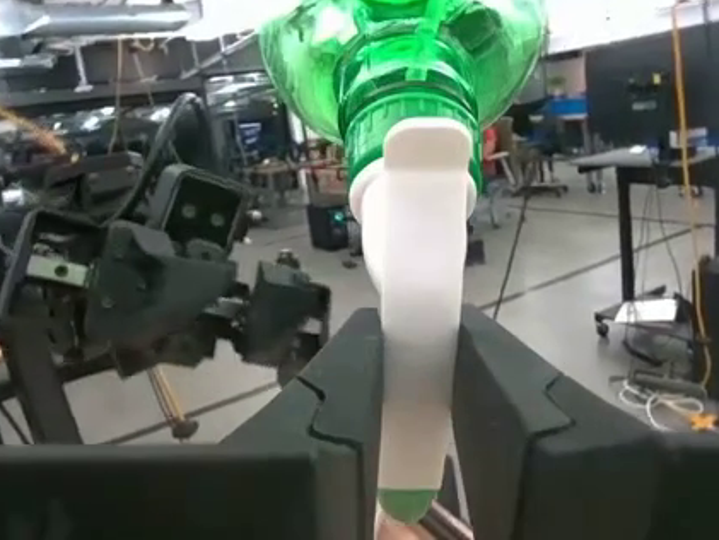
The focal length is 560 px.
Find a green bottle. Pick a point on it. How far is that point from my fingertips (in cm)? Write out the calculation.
Where the fingertips would meet: at (413, 329), depth: about 10.9 cm
Green bottle: at (407, 41), depth: about 13.2 cm
Forward = object depth - fingertip depth = 13.2 - 10.9 = 2.3 cm
Right of the fingertips: about 0.1 cm
Down from the fingertips: about -6.5 cm
Straight-line distance = sqrt(forward^2 + right^2 + down^2) = sqrt(2.3^2 + 0.1^2 + (-6.5)^2) = 6.9 cm
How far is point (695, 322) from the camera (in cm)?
224.4
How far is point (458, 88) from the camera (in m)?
0.12
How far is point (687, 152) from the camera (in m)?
2.31
